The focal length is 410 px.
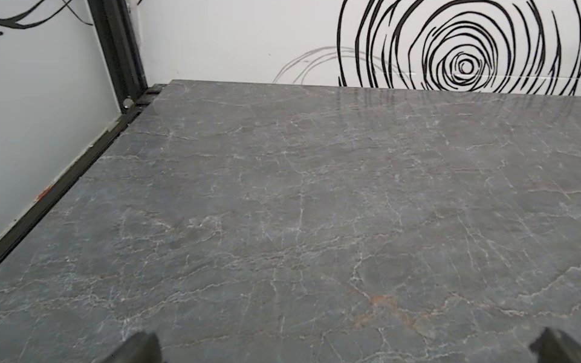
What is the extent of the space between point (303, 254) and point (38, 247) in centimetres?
19.2

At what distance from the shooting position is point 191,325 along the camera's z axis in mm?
269

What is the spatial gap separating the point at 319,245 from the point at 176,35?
356mm

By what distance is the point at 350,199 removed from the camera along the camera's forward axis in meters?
0.338

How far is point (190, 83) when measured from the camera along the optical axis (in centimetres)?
51.8

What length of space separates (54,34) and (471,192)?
1.442ft

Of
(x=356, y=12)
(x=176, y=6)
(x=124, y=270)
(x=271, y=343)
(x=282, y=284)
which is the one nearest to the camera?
(x=271, y=343)

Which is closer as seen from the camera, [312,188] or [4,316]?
[4,316]

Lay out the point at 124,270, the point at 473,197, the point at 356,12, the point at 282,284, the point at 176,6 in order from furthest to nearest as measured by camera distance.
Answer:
the point at 176,6, the point at 356,12, the point at 473,197, the point at 124,270, the point at 282,284

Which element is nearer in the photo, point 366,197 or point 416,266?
point 416,266

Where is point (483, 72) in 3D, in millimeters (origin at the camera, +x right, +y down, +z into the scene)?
(248, -130, 480)

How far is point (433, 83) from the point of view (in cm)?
49.9

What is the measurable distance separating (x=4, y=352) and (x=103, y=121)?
0.315m

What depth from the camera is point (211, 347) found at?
25.7cm

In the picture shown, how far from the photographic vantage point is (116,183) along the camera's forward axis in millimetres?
377

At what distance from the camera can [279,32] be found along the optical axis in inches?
19.72

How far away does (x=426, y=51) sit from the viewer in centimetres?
47.8

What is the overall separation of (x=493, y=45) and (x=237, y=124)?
0.323 metres

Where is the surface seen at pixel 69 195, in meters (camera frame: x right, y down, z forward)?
(-0.180, 0.007, 0.370)

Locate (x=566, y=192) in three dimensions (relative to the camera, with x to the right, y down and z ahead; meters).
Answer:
(0.233, 0.010, 0.320)

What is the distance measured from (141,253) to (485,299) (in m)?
0.236

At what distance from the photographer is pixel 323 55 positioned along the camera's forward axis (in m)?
0.506

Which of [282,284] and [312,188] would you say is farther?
[312,188]
